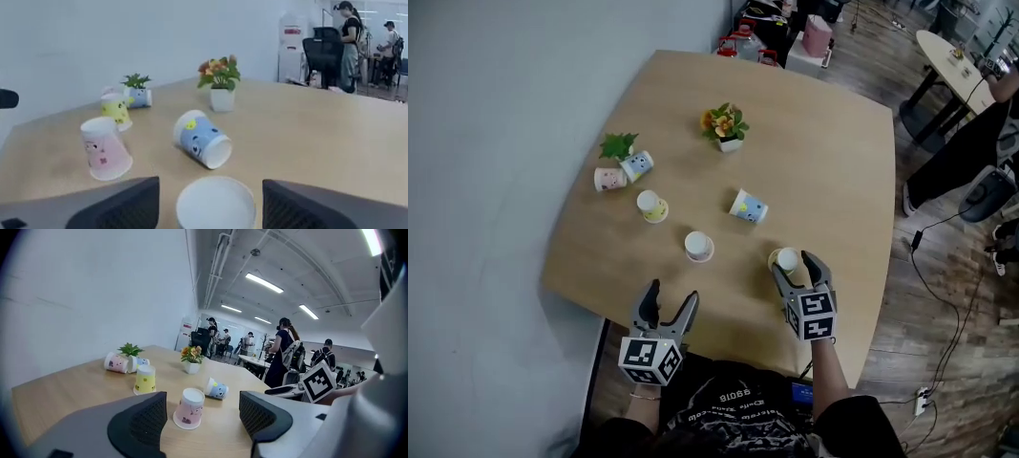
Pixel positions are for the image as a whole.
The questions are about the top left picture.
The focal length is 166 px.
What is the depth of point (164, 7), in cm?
80.6
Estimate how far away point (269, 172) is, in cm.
23.2
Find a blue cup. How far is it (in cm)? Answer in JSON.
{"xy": [201, 138], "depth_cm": 24.5}
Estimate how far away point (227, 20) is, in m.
1.191
